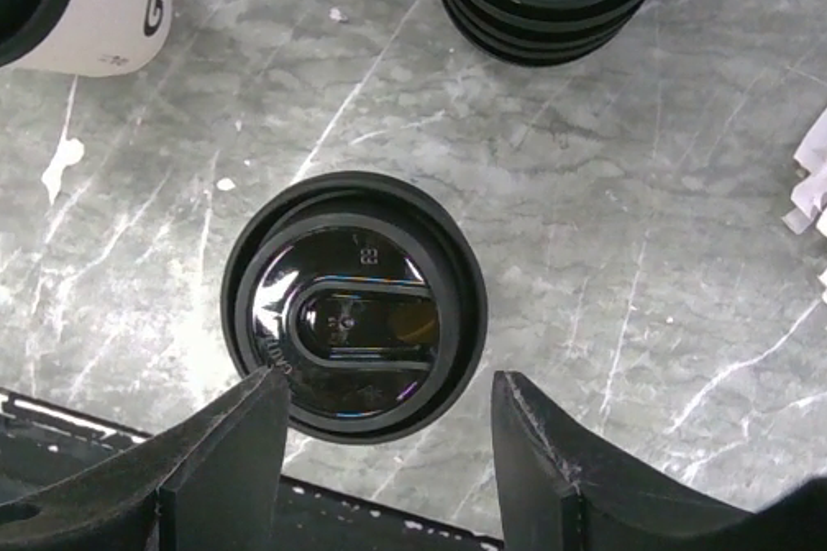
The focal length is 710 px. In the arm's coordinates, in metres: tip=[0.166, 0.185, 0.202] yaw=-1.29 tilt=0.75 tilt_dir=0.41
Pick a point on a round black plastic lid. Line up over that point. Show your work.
Round black plastic lid: at (353, 304)
Going straight down, the gripper lands at: (426, 326)
Offset right in the image ≈ -0.022 m
Offset up in the image ≈ 0.006 m
Image right, in the arm's axes = (cos(yaw), sin(yaw)) = (cos(-1.29), sin(-1.29)) = (0.277, -0.961)
Image up, in the arm's axes = (-sin(yaw), cos(yaw)) = (0.961, 0.277)
Move = offset right * image right + offset up * image up = -0.022 * (0.277, -0.961) + 0.006 * (0.961, 0.277) = (0.000, 0.023) m
New position = tip + move = (0.166, 0.185) + (0.000, 0.023) = (0.166, 0.208) m
Distance to move = sqrt(0.000^2 + 0.023^2) = 0.023 m
Lined up to begin with (within 0.02 m)? 0.023 >= 0.02, so no
